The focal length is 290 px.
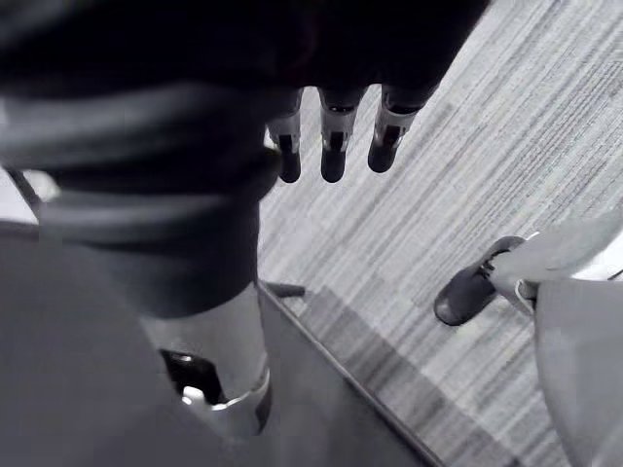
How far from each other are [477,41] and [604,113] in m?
0.273

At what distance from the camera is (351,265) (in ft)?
2.197

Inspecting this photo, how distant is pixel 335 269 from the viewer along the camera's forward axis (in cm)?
68.6

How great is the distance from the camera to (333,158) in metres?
0.159

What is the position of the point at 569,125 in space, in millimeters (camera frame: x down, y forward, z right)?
(-214, 529, 482)

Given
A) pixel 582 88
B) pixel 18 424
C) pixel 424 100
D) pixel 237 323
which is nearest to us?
pixel 237 323

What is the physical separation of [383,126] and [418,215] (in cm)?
52.5

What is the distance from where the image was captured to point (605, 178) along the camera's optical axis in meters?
0.500

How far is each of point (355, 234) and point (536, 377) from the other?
16.38 inches

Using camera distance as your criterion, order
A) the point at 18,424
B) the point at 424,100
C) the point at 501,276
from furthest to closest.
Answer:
1. the point at 501,276
2. the point at 18,424
3. the point at 424,100

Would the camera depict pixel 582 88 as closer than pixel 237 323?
No

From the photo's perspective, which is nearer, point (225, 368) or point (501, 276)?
point (225, 368)

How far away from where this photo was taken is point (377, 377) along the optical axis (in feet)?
2.027

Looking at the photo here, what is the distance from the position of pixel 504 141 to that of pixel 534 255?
36.3cm

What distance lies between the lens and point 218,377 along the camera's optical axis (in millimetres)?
72

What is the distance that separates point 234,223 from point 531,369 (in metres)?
0.654

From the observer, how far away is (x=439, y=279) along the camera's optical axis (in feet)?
1.932

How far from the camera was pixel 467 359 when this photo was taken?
1.819 ft

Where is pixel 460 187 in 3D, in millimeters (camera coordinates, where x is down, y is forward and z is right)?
(-112, 591, 314)

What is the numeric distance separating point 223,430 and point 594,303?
0.228 meters

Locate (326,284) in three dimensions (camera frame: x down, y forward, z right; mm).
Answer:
(97, 691, 54)

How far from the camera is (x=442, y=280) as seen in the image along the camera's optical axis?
587mm

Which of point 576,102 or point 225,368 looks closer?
point 225,368
